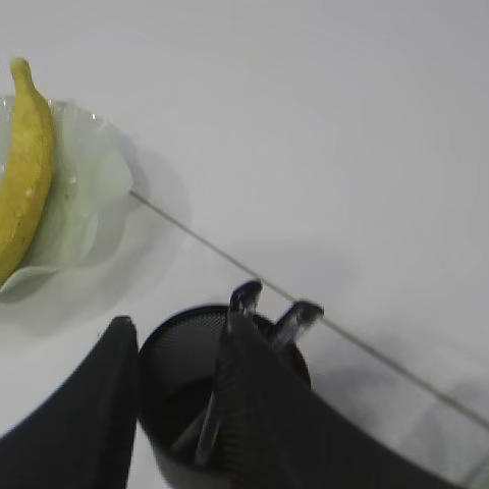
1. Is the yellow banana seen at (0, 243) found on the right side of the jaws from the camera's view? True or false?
false
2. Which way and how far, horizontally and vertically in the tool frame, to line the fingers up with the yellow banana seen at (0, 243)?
left: 12.4 cm, down: 9.1 cm
